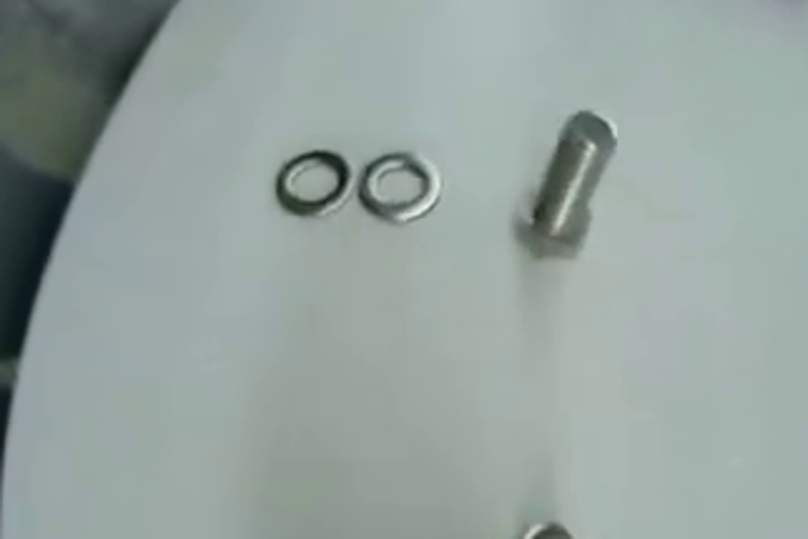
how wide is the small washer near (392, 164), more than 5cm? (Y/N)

N

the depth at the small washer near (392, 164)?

Approximately 227mm.

